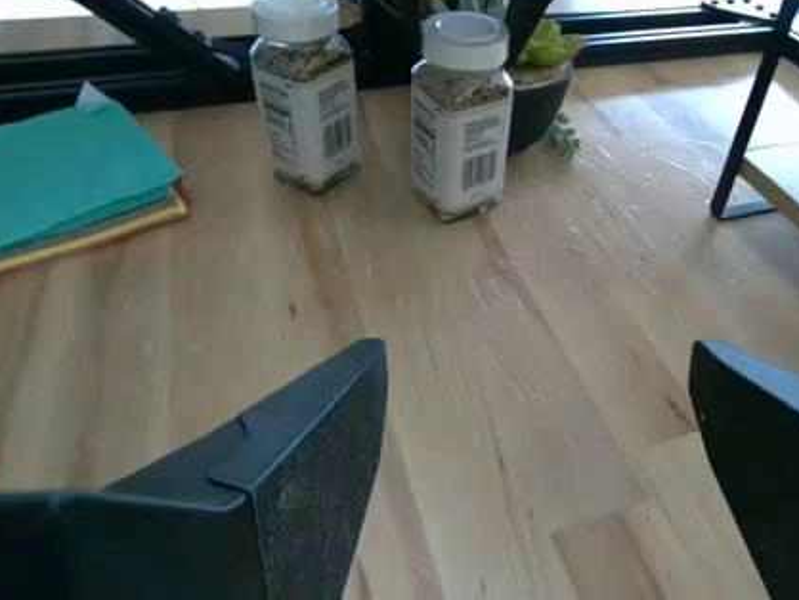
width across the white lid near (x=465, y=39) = 4 centimetres.
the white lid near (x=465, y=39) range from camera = 30 centimetres.
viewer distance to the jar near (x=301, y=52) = 32 centimetres.
